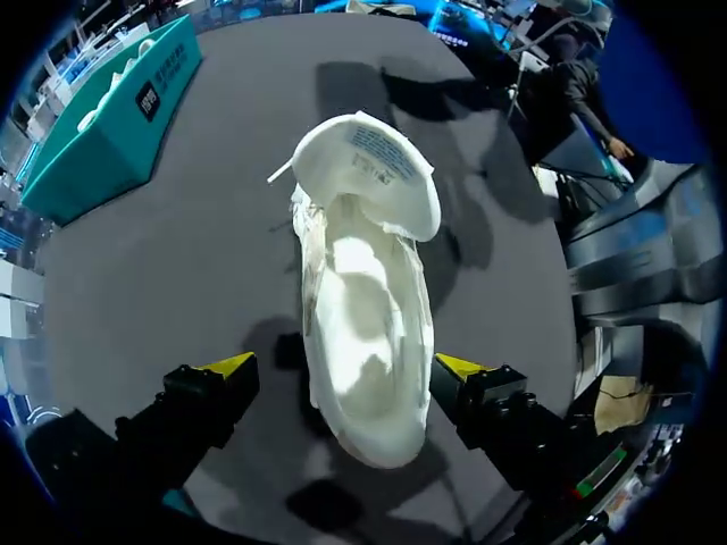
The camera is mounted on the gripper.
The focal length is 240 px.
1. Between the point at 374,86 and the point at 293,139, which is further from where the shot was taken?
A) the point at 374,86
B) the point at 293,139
A
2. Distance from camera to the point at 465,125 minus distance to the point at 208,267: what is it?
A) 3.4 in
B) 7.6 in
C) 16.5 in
A
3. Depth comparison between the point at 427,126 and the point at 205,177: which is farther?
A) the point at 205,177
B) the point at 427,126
B
